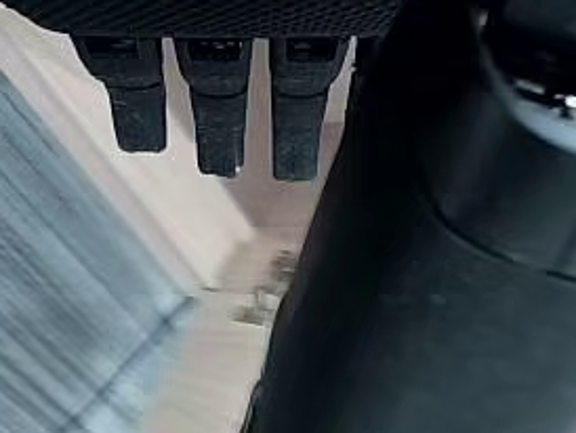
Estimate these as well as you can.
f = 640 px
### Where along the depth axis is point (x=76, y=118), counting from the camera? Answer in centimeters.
66.3 centimeters.

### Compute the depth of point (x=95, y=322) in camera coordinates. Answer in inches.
About 30.6 inches.

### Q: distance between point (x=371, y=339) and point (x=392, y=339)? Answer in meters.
I get 0.002 meters.

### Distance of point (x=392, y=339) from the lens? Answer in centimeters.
Somewhere near 6.4 centimeters.

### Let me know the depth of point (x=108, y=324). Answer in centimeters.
About 77.7 centimeters from the camera.

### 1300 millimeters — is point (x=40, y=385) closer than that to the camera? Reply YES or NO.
YES

